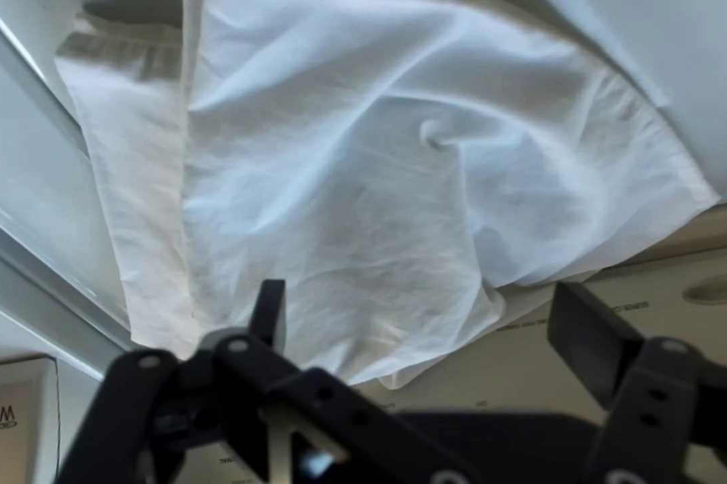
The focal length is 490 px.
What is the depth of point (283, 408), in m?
0.090
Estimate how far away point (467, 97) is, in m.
0.211
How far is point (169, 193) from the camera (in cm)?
25.3
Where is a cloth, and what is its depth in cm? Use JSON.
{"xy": [334, 181], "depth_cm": 23.9}
